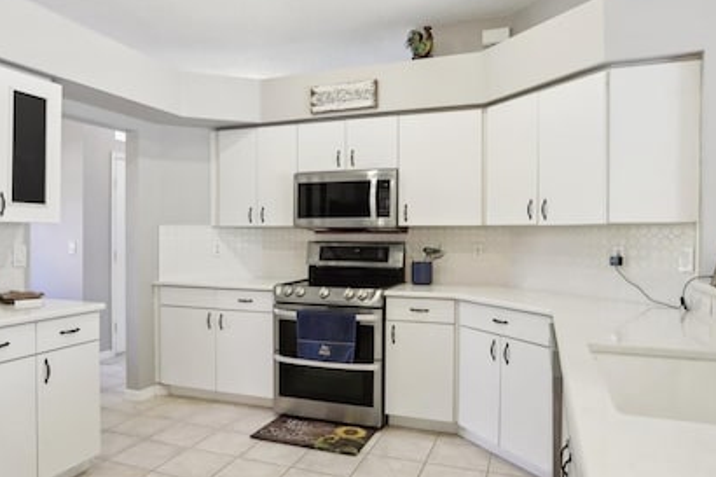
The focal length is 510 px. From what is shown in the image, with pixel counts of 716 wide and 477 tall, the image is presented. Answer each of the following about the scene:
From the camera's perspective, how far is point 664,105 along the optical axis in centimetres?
266

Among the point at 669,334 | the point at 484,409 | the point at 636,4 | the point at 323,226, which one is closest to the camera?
the point at 669,334

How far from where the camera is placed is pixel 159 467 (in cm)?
282

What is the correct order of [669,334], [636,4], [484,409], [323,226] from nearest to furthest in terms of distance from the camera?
[669,334] < [636,4] < [484,409] < [323,226]

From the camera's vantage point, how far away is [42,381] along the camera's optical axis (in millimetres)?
2381

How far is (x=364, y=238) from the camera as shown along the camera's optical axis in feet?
13.4

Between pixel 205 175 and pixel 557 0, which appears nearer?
pixel 557 0

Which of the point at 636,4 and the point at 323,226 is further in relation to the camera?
the point at 323,226

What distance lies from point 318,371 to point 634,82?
2.55 metres

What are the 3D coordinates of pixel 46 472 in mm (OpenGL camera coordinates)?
(-1538, -1151, -2398)

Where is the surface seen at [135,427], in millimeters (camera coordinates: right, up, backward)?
(-1532, -1290, -3384)

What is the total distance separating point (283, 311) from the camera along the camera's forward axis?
3.65 metres

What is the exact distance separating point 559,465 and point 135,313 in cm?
320

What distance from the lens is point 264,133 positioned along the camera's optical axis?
4.08 m

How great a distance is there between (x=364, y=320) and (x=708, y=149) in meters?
2.09

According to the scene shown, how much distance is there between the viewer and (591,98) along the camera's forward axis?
2835 mm

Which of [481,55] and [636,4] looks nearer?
[636,4]

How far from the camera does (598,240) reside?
319cm

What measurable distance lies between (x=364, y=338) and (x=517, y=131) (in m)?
1.66

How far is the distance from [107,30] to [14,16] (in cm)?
137

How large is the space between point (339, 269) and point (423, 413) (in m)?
1.22

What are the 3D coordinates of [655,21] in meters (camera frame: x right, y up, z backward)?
(1.44, 1.06, -2.61)

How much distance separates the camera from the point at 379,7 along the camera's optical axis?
3.45m
